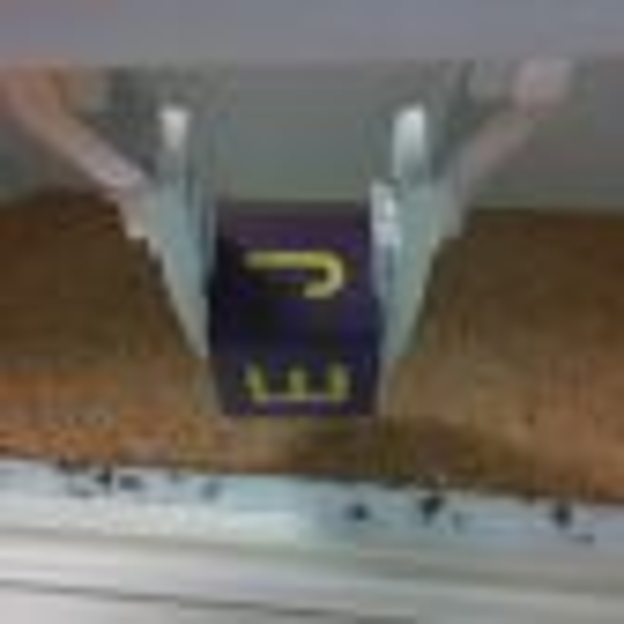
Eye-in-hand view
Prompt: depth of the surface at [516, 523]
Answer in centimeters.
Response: Approximately 17.9 centimeters.

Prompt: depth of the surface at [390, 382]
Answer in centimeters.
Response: Approximately 22.5 centimeters.

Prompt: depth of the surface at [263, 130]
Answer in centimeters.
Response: Approximately 42.8 centimeters.

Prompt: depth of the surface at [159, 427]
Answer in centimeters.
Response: Approximately 20.1 centimeters.

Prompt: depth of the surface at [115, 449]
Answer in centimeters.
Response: Approximately 19.2 centimeters.

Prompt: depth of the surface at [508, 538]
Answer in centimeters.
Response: Approximately 17.7 centimeters.

